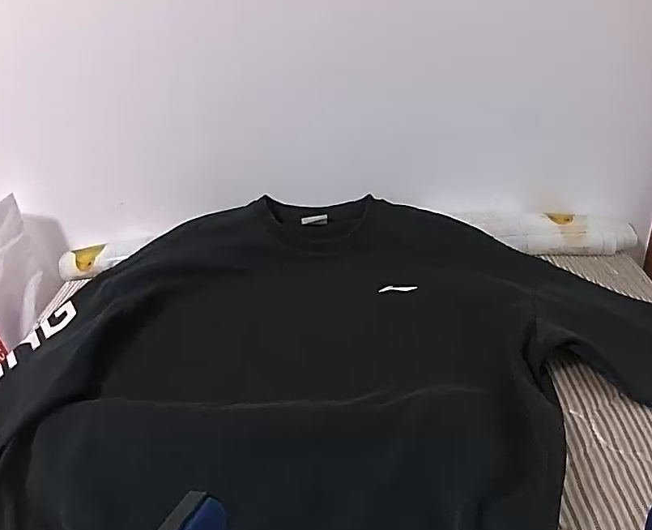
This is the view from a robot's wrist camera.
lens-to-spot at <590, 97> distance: 714 mm
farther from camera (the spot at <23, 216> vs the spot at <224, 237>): The spot at <23, 216>
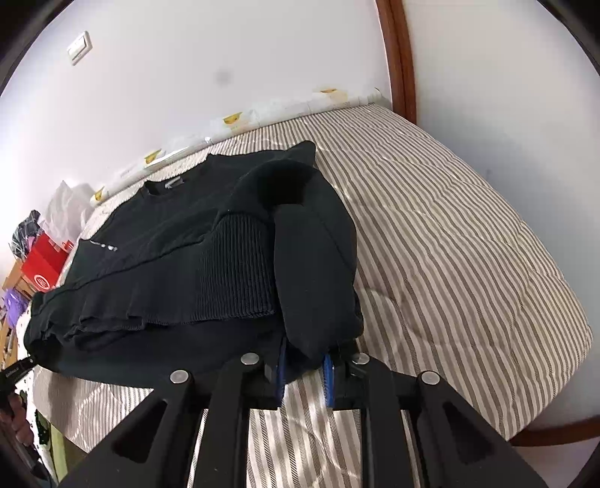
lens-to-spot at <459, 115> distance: 337 mm
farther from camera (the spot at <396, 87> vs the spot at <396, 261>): The spot at <396, 87>
